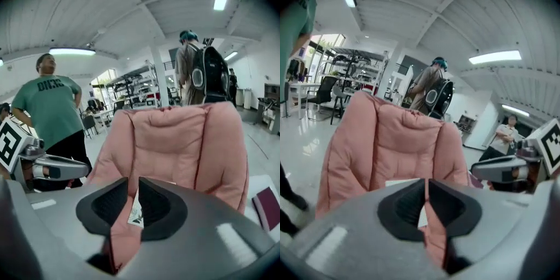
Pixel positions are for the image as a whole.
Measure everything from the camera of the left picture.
### Which of the spot at 152,156 and the spot at 71,76 is at the greater distance from the camera?
The spot at 71,76.

### Quick check: how far is the spot at 178,112 from the spot at 152,156? (in inches)
Roughly 9.8 inches.

### The spot at 158,101: less than 57 inches from camera? Answer yes or no.
No.

### How far is the spot at 154,134 from the spot at 158,118? (in inches)
Roughly 3.1 inches.

### Tell me how far into the scene the spot at 154,134 sits, measured from the camera. (in inches)
Roughly 15.5 inches.

### How far does the camera sit from the spot at 158,118? (in inches)
Roughly 14.7 inches.

### I'd like the distance from the camera to the spot at 187,145. (in inches)
Roughly 13.3 inches.

### Need depth of the spot at 178,112 from the camera. (in inches)
Roughly 13.1 inches.

